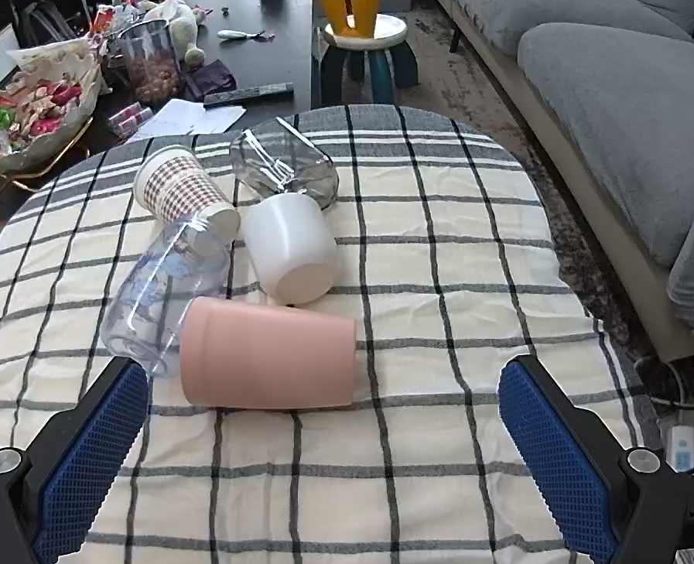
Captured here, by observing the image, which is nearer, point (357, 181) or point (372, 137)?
point (357, 181)

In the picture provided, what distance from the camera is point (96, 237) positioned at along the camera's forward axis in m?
0.443

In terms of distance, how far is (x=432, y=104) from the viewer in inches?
57.58

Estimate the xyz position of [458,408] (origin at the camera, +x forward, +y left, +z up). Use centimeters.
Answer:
(31.5, -7.7, -8.7)

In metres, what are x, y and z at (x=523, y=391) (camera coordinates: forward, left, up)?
(0.102, -0.040, -0.025)

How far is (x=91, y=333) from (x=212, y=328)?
0.530 ft

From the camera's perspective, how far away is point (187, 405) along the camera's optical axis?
12.87 inches

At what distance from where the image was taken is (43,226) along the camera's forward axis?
0.461 meters

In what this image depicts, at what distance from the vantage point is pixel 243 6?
3.798 feet

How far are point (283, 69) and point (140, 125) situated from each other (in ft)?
0.977

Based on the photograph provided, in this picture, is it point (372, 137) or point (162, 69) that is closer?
point (372, 137)

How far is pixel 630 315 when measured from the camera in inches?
35.15

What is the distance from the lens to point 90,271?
414 mm

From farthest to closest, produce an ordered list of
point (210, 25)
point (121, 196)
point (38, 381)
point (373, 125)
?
1. point (210, 25)
2. point (373, 125)
3. point (121, 196)
4. point (38, 381)

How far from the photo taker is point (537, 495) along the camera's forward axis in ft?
0.883

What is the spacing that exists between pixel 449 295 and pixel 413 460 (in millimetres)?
138

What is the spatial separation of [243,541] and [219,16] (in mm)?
1247

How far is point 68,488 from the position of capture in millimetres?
71

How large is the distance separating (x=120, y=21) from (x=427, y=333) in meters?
1.115

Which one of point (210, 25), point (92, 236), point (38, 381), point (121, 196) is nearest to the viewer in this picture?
point (38, 381)

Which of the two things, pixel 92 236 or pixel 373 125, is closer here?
pixel 92 236

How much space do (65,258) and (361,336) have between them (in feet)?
1.021

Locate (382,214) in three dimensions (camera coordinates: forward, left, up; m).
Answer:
(0.438, -0.033, 0.062)
